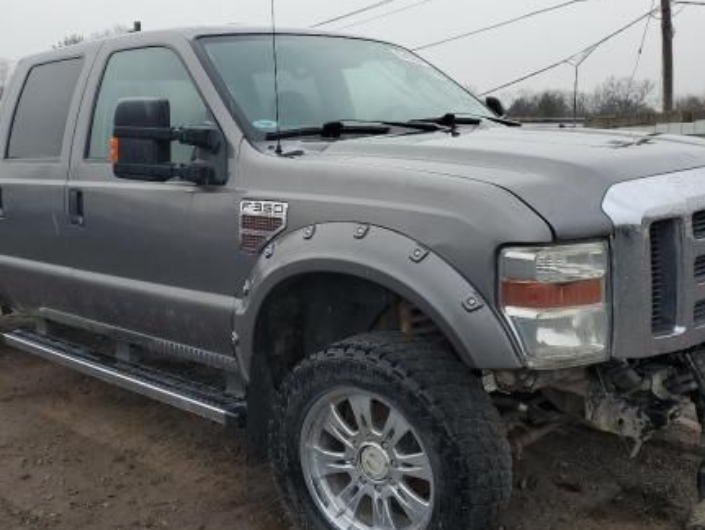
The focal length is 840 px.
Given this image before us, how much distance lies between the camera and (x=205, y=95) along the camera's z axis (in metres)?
3.62

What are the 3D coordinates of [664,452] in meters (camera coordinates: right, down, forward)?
(1.47, 0.88, 4.00)

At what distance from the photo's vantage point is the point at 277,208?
10.5ft

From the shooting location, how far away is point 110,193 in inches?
156

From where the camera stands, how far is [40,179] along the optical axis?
4.45 m

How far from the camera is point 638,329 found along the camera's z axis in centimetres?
263

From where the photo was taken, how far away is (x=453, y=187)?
8.89 ft

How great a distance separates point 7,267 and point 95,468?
4.74 feet

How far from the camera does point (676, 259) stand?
270 cm

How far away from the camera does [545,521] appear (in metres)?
3.42

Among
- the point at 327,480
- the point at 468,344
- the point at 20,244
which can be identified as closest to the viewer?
the point at 468,344

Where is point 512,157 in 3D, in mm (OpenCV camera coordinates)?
(545, -365, 2880)

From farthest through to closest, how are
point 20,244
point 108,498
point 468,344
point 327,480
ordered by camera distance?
point 20,244 > point 108,498 > point 327,480 > point 468,344

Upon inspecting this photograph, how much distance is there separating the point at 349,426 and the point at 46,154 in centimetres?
246

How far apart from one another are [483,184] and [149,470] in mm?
2308

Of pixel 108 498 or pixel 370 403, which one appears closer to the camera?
pixel 370 403

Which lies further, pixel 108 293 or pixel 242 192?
pixel 108 293

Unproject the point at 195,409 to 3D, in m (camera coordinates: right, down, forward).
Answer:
(-0.67, 0.61, 3.55)

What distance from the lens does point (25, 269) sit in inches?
184

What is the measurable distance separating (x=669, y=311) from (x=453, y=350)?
701 mm

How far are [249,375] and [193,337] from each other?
40cm

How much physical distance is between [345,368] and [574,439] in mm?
1796

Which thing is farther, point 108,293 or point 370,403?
point 108,293
